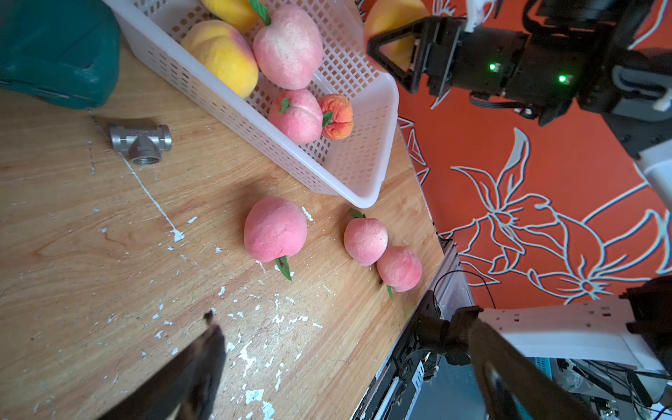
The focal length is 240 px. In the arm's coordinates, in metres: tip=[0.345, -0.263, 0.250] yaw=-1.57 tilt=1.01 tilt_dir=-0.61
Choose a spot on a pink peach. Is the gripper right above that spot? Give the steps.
Pink peach: at (365, 237)
Where the gripper would land: (197, 302)
Error right in the picture ≈ 0.211 m
Error up in the picture ≈ 0.083 m
Picture right, in the arm's axes = (cos(yaw), sin(yaw)) = (cos(-1.57), sin(-1.57)) = (0.001, -1.000)
Picture up, in the arm's axes = (-sin(yaw), cos(yaw)) = (1.000, 0.001)
Move = error right × picture right + error up × picture up = 0.211 × (0.001, -1.000) + 0.083 × (1.000, 0.001) = (0.083, -0.211) m
Goal = tip + move = (0.345, -0.263) + (0.083, -0.211) = (0.428, -0.474) m
Length of the move = √(0.083² + (-0.211)²) = 0.227 m
Lined up (within 0.02 m)? 0.227 ≥ 0.02, so no
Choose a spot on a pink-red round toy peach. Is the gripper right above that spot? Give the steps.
Pink-red round toy peach: at (276, 225)
Where the gripper would land: (197, 302)
Error right in the picture ≈ 0.051 m
Error up in the picture ≈ 0.076 m
Picture right, in the arm's axes = (cos(yaw), sin(yaw)) = (cos(-1.57), sin(-1.57)) = (0.001, -1.000)
Picture up, in the arm's axes = (-sin(yaw), cos(yaw)) = (1.000, 0.001)
Move = error right × picture right + error up × picture up = 0.051 × (0.001, -1.000) + 0.076 × (1.000, 0.001) = (0.076, -0.051) m
Goal = tip + move = (0.345, -0.263) + (0.076, -0.051) = (0.421, -0.314) m
Length of the move = √(0.076² + (-0.051)²) = 0.092 m
Lined up (within 0.02 m)? 0.092 ≥ 0.02, so no
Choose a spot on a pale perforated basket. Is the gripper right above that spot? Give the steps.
Pale perforated basket: at (344, 167)
Where the gripper would land: (197, 302)
Error right in the picture ≈ 0.178 m
Error up in the picture ≈ 0.191 m
Picture right, in the arm's axes = (cos(yaw), sin(yaw)) = (cos(-1.57), sin(-1.57)) = (0.001, -1.000)
Picture up, in the arm's axes = (-sin(yaw), cos(yaw)) = (1.000, 0.001)
Move = error right × picture right + error up × picture up = 0.178 × (0.001, -1.000) + 0.191 × (1.000, 0.001) = (0.191, -0.178) m
Goal = tip + move = (0.345, -0.263) + (0.191, -0.178) = (0.536, -0.441) m
Length of the move = √(0.191² + (-0.178)²) = 0.261 m
Lined up (within 0.02 m)? 0.261 ≥ 0.02, so no
